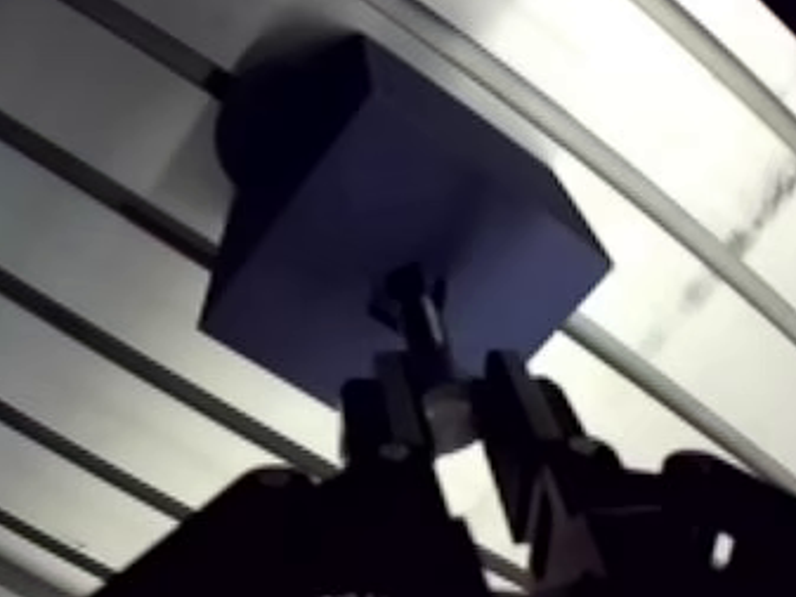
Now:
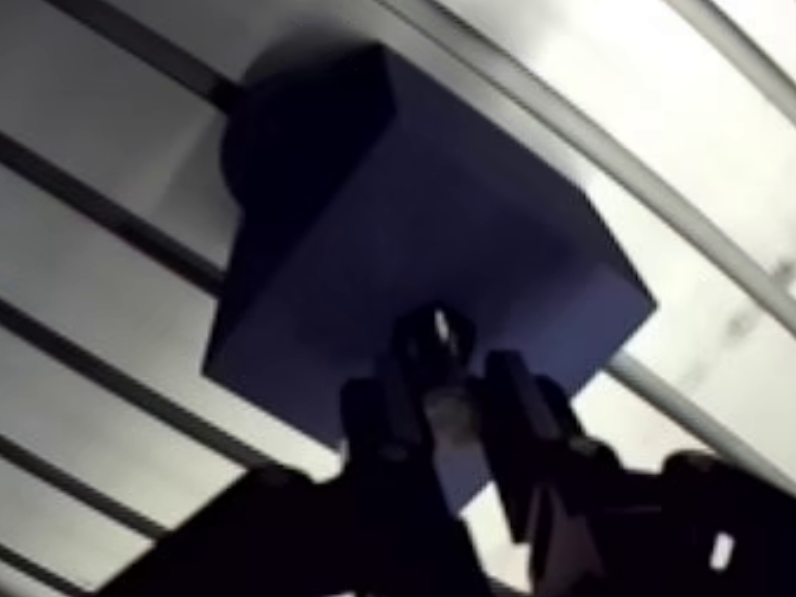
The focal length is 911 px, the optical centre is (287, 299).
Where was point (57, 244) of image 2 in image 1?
[56, 217]
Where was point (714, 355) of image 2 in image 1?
[673, 320]
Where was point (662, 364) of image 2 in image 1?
[621, 327]
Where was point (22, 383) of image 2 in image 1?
[22, 349]
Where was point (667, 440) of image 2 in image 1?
[632, 407]
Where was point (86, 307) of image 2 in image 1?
[82, 277]
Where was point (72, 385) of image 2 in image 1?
[69, 351]
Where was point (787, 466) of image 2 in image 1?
[749, 430]
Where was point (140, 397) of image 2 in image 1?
[135, 364]
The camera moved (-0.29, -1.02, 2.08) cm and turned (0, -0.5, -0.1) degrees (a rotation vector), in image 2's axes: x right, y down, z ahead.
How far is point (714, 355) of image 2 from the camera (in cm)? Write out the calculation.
Match in image 1: (673, 320)
Lens distortion: too large to triangulate
Depth by eye: about 27.5 cm
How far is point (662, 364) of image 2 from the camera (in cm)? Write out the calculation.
Match in image 1: (621, 327)
Lens distortion: too large to triangulate
Depth by eye: about 27.7 cm
